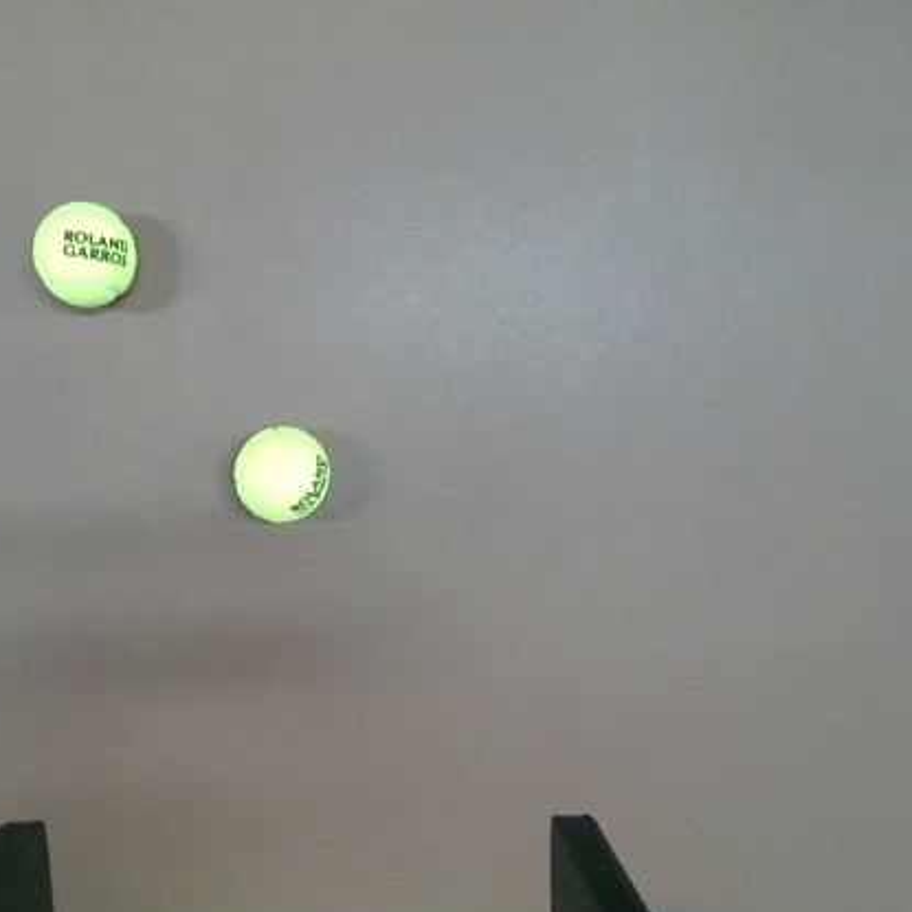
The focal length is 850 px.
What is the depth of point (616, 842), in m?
0.685
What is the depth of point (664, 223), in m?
0.606
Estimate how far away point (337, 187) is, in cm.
60.5
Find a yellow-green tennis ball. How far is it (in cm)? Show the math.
Position in the image: (84, 249)
Edge pixels: (34, 254), (137, 254)
Span in pixels = 137 − 34 = 103 px
Real span ≈ 6.6 cm
Distance from the camera = focal length × real span ÷ span in pixels = 850 × 6.6 ÷ 103 = 54.5 cm
